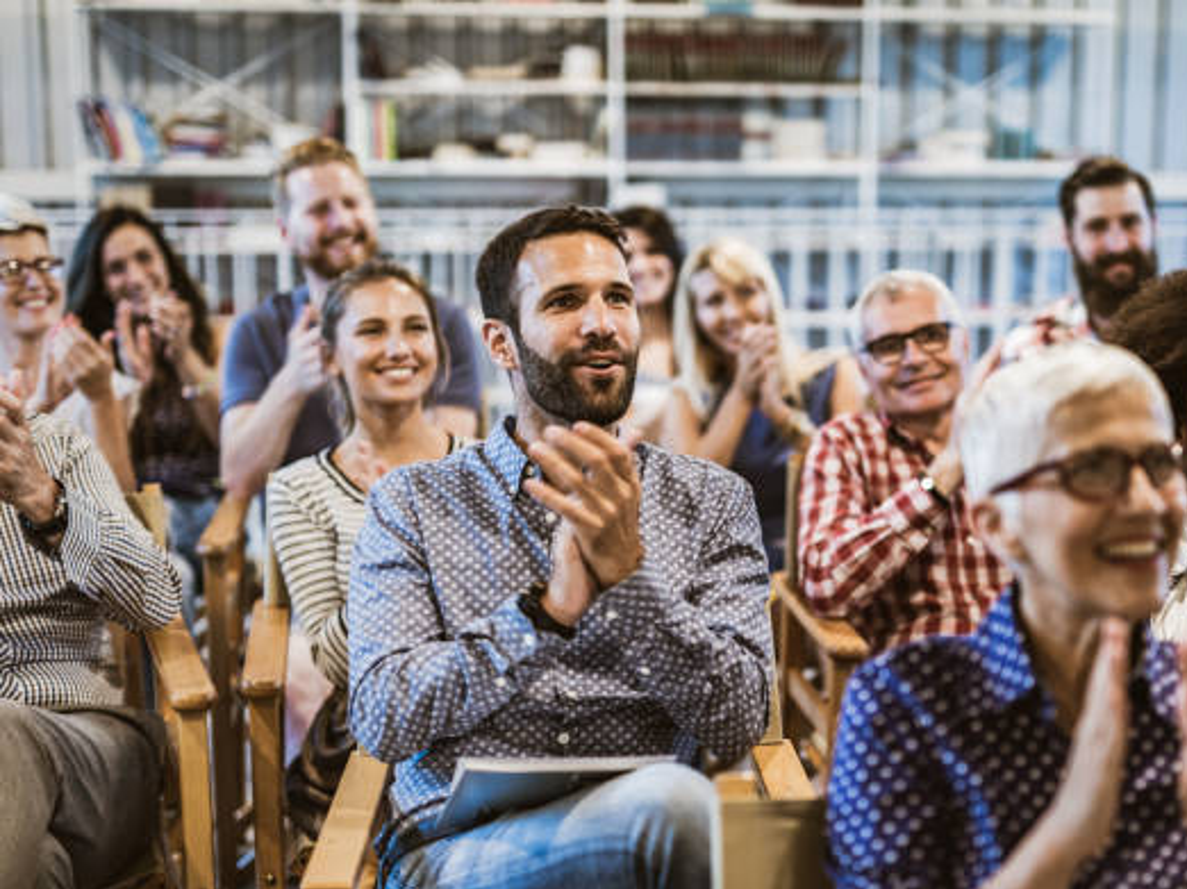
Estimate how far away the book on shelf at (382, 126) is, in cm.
664.6
